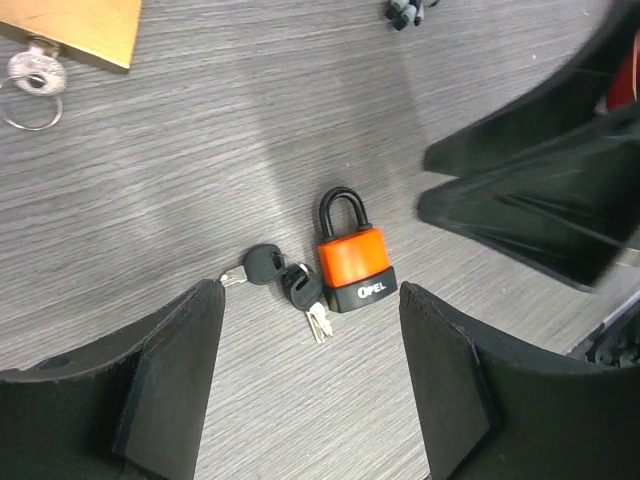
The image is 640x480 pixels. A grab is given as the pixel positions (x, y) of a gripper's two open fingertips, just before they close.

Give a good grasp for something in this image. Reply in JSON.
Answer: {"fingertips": [[313, 321], [347, 179]]}

